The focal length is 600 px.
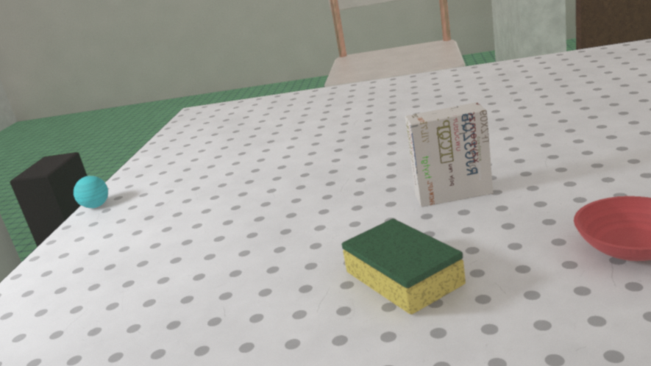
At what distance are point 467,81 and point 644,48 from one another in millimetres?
281

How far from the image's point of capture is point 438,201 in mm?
589

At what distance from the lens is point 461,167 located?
577mm

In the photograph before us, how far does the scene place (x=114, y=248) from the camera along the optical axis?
2.071 ft

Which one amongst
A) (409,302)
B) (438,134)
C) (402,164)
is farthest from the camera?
(402,164)

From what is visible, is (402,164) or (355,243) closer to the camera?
(355,243)

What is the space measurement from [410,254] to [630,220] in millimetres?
185

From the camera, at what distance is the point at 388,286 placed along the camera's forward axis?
0.451 metres

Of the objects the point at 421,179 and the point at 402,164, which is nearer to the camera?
the point at 421,179

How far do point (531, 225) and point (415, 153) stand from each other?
0.122 m

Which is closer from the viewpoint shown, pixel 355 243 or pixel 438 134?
pixel 355 243

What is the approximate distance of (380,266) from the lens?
1.482 ft

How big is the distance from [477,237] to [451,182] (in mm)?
78

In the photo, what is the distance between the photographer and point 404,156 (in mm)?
717

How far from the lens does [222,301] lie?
0.501 m

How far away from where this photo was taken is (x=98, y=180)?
73.2cm

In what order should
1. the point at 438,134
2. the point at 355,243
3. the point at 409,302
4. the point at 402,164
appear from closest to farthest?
1. the point at 409,302
2. the point at 355,243
3. the point at 438,134
4. the point at 402,164

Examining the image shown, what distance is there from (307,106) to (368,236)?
520 mm

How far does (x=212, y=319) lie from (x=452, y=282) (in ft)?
0.623

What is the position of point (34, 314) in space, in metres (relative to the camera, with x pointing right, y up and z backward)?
(-0.258, -0.117, -0.537)

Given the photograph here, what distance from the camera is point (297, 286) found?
1.647 feet

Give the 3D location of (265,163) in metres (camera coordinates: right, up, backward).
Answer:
(-0.077, 0.025, -0.780)

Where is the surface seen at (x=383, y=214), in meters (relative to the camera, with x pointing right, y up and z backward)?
(0.057, -0.031, -0.591)
